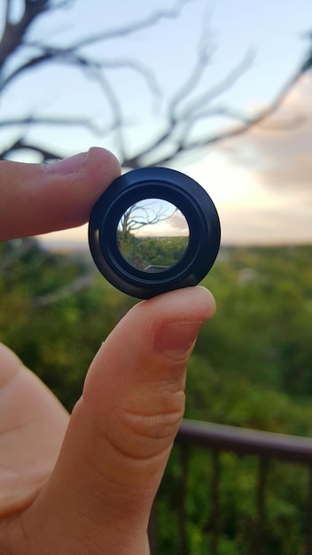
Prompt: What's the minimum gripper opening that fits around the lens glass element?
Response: The lens glass element: about 0.018 m.

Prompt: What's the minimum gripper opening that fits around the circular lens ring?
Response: The circular lens ring: about 0.033 m.

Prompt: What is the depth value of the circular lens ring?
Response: Looks like 0.194 m.

